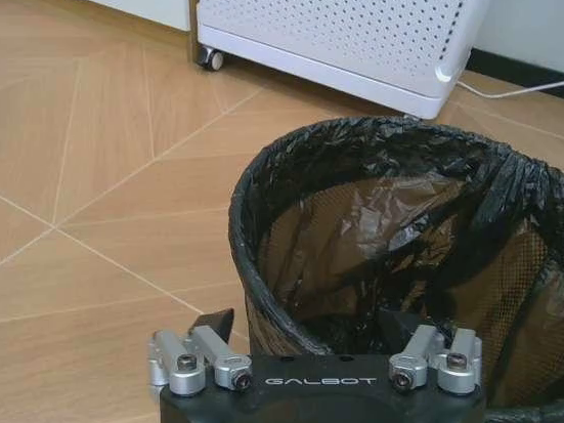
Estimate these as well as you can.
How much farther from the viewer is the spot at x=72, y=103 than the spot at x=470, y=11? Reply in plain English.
Just about 12.4 cm.
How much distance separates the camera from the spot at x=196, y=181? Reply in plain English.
Its depth is about 65.0 cm.
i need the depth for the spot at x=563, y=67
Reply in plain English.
It's roughly 103.3 cm from the lens.
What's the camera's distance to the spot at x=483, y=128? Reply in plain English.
Somewhere near 88.3 cm.
